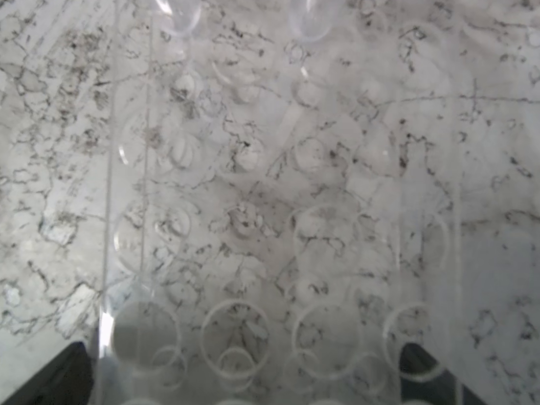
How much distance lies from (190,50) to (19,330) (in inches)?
3.73

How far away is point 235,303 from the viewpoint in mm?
102

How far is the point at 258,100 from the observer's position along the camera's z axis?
101 millimetres

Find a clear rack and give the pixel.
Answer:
[246,249]

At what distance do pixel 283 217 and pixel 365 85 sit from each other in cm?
4.7

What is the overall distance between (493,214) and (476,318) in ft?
0.101

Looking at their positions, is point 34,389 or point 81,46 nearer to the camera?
point 34,389

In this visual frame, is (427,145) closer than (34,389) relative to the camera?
No

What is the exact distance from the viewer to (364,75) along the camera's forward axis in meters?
0.105

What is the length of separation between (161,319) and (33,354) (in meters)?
0.039

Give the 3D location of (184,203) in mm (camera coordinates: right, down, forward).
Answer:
(-27, 0, 100)

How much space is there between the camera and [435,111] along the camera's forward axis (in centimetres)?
10.8

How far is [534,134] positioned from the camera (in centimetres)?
11.1

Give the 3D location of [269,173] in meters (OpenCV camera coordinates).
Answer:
(-0.001, -0.009, 0.102)

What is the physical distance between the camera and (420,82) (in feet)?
0.351

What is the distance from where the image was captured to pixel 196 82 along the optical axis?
0.099 meters

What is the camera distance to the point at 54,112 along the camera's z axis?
9.5cm
